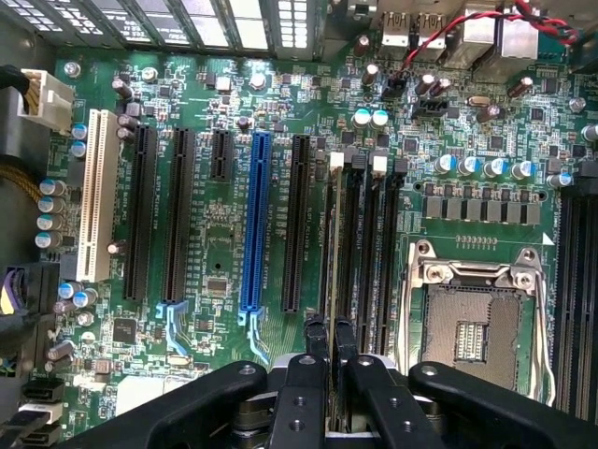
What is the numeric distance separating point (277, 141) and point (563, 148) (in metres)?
0.153

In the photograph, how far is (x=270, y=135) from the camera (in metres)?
0.190

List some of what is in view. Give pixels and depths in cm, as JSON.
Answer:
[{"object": "ram", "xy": [332, 243], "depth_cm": 19.0}, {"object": "empty processor socket", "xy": [477, 328], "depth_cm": 19.0}]

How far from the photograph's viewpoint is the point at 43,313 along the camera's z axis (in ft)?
0.599

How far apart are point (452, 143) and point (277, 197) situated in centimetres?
9.7

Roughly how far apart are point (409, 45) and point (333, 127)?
0.055 meters

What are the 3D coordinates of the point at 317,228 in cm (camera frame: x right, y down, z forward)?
(1.0, 0.0, 19.3)

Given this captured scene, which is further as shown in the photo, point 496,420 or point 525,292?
point 525,292

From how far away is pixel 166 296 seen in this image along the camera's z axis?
7.22 inches

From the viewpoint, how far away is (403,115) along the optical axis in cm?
19.5

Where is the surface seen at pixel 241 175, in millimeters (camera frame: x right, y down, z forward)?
(-30, -28, 195)

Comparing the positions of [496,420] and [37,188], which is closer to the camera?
[496,420]

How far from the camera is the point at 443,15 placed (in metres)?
0.177

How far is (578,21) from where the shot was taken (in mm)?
176

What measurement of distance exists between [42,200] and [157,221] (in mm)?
58

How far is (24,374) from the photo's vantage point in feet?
0.616

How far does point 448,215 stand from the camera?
7.43 inches
